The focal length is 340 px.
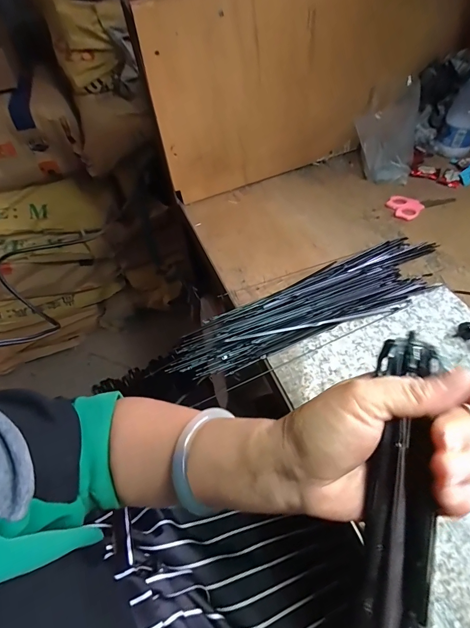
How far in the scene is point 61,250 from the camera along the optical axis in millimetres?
1095

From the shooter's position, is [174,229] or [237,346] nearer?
[237,346]

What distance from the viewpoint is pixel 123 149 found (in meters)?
0.922

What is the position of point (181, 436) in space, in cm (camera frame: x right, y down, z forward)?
(-3.8, 8.6, 24.5)

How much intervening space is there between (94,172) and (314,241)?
59.9 centimetres

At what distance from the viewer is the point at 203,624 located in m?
0.358

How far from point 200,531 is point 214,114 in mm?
603

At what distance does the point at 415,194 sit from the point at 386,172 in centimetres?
6.7

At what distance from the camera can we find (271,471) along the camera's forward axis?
0.201 m

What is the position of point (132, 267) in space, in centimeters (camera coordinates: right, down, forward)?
(-38.4, -17.8, 127.7)

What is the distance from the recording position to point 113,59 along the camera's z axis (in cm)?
79.2

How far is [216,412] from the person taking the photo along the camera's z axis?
0.262 m

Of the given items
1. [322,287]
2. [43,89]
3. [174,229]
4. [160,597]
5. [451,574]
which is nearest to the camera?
[451,574]

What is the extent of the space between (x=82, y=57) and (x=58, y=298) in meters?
0.800

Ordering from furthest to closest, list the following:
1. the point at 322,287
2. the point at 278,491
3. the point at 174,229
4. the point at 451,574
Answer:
the point at 174,229 > the point at 322,287 > the point at 451,574 > the point at 278,491

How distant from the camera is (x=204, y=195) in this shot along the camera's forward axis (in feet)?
2.095

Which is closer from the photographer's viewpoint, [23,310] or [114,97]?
[114,97]

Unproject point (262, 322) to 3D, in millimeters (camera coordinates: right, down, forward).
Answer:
(34, 10, 420)

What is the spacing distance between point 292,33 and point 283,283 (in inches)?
14.71

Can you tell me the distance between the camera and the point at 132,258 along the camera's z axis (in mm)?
1240

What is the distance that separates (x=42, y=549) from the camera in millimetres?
196

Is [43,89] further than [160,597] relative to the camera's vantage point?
Yes

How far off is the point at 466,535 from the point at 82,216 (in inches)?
43.69
